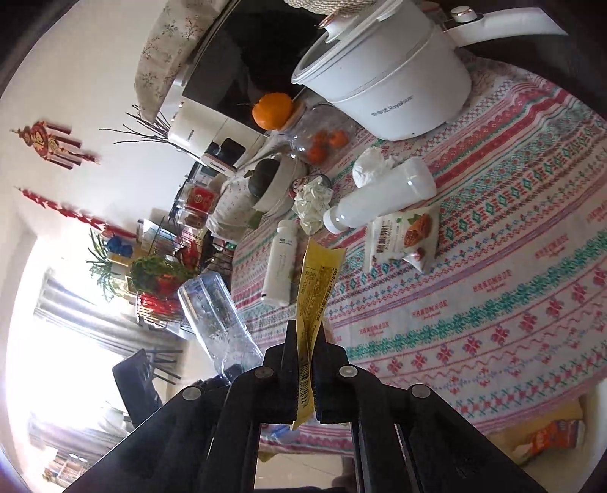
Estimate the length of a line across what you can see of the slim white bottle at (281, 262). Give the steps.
True span ≈ 5.0 cm
Endpoints: (267, 260), (296, 264)
Span in pixels = √((296 − 267)² + (264 − 260)²) = 29 px
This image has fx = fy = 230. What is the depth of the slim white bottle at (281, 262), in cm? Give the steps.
Distance = focal length × true span ÷ span in pixels = 230 × 5.0 ÷ 29 = 39.7 cm
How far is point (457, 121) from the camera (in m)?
0.219
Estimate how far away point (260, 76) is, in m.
0.362
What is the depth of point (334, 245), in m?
0.360
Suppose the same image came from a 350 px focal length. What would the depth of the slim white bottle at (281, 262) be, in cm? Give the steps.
Distance = focal length × true span ÷ span in pixels = 350 × 5.0 ÷ 29 = 60.3 cm
